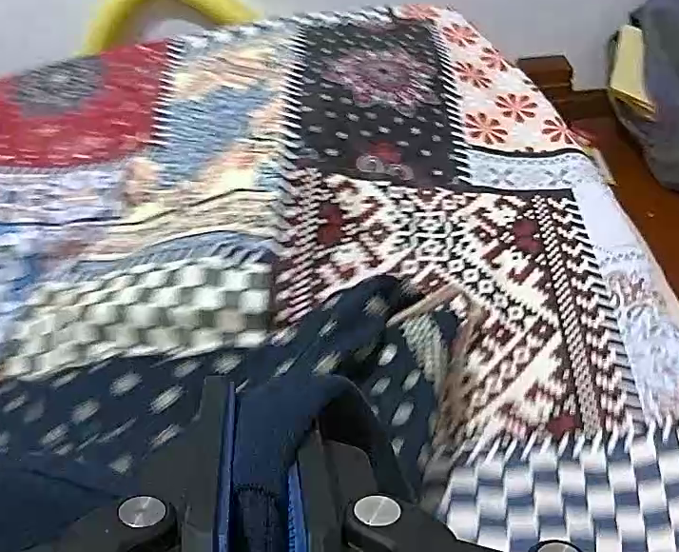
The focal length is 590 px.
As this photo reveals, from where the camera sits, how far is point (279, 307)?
37.8cm

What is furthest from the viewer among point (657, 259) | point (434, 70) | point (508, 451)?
point (657, 259)

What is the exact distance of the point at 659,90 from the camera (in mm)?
1031

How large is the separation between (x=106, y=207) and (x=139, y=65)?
19.0 cm

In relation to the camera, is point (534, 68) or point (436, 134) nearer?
point (436, 134)

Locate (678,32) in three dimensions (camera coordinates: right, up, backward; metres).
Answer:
(0.721, 0.479, -0.989)

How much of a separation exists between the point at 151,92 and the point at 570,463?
496 mm

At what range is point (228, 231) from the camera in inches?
15.62

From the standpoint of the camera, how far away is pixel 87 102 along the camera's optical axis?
0.54m

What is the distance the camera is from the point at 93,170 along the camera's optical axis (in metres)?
0.50

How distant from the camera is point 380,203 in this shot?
17.25 inches

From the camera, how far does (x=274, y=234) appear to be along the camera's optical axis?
399mm

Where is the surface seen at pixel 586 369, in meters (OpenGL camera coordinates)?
(0.153, -0.058, -0.335)

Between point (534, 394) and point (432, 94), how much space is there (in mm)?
295

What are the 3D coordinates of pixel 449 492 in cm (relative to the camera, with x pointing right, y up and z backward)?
(5.9, -11.0, -28.2)

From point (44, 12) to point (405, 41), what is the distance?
94.5 cm

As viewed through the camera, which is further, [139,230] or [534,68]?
[534,68]

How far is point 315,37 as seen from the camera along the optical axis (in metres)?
0.55

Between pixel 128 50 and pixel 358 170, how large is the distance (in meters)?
0.33

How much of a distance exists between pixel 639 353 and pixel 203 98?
1.395ft

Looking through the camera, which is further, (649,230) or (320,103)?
(649,230)

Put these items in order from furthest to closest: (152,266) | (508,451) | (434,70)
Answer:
(434,70) > (152,266) > (508,451)

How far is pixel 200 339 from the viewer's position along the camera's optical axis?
0.37 m
